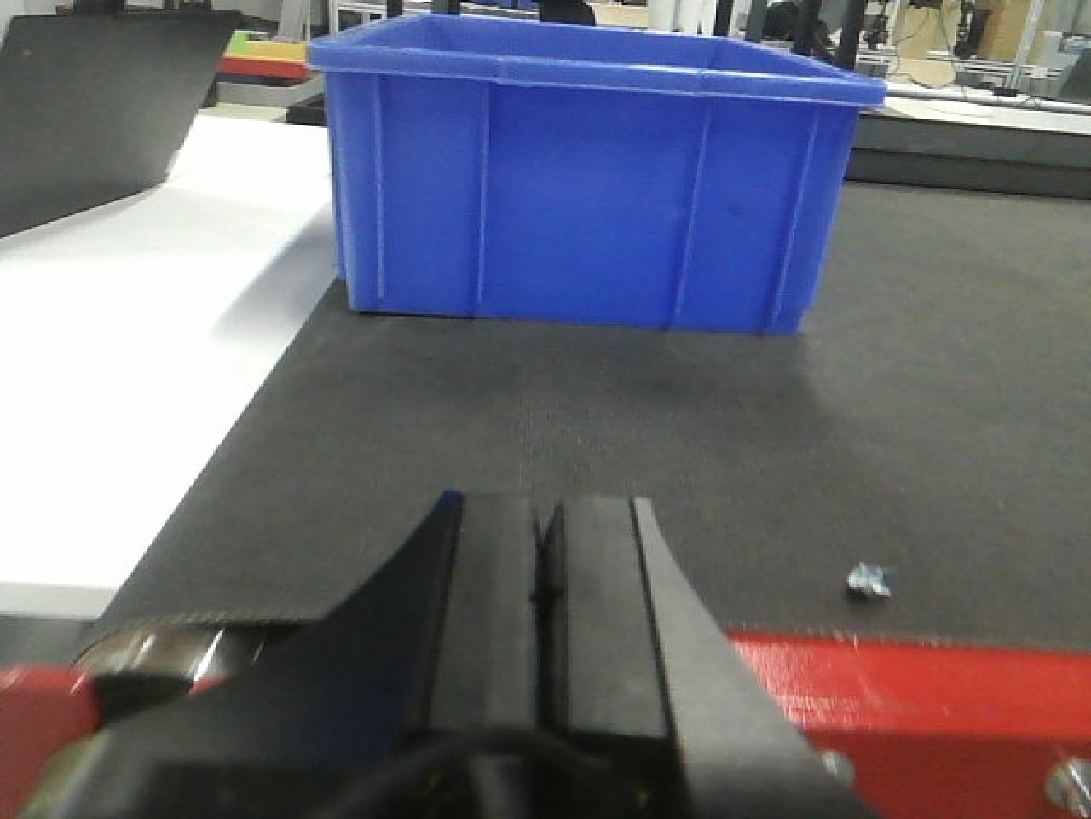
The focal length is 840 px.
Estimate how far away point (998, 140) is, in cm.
110.4
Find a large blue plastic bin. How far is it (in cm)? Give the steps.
Position in the image: (532, 169)
Edge pixels: (332, 159), (839, 187)
Apparent size = sqrt((839 - 332)**2 + (187 - 159)**2) = 508 px
Actual size ~ 32.8 cm
Depth = focal length * actual size / apparent size = 840 * 32.8 / 508 = 54.2 cm
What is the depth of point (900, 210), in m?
1.005
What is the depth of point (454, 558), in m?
0.103
